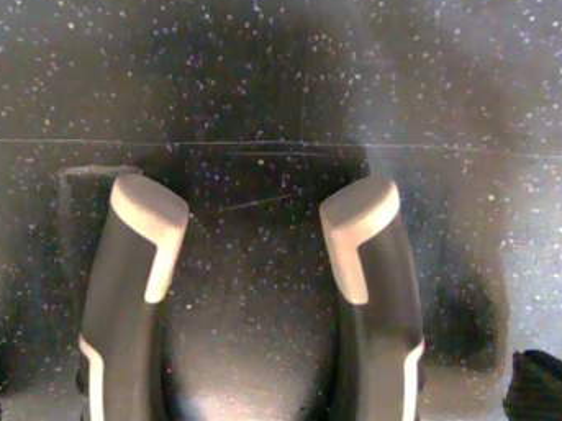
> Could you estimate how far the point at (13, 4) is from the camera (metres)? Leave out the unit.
0.080
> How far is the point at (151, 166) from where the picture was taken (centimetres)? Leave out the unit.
8.9
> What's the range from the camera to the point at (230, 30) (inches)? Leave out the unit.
3.3
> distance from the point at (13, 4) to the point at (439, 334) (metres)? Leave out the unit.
0.096
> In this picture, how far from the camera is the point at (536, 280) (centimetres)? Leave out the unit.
10.5
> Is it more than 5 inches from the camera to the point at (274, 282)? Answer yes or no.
no
